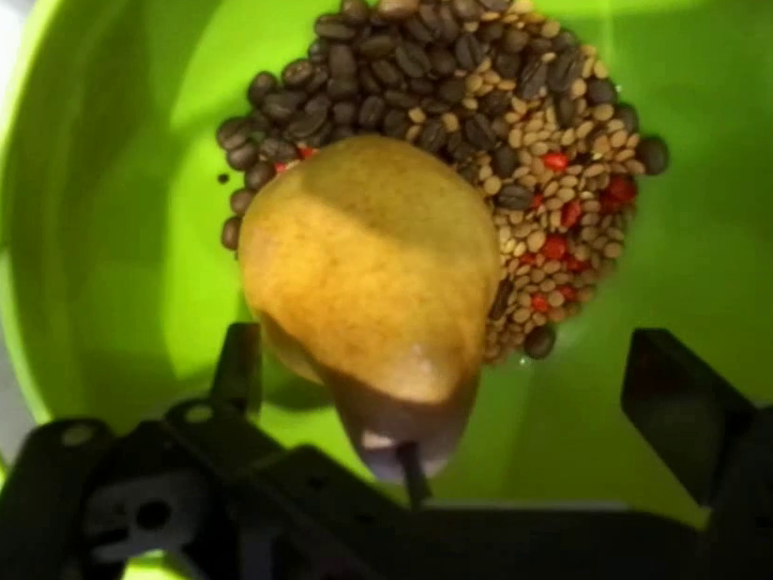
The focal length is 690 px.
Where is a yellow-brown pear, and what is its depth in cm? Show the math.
Position in the image: (371, 252)
Opposite edges: (289, 168), (476, 393)
Span in the image = √((476 − 289)² + (393 − 168)²) = 293 px
Physical span ≈ 6.9 cm
Depth = focal length × physical span / span in the image = 690 × 6.9 / 293 = 16.2 cm
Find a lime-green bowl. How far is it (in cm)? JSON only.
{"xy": [94, 177], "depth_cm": 16.6}
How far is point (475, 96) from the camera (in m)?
0.20
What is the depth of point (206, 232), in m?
0.20
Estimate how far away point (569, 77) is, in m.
0.19
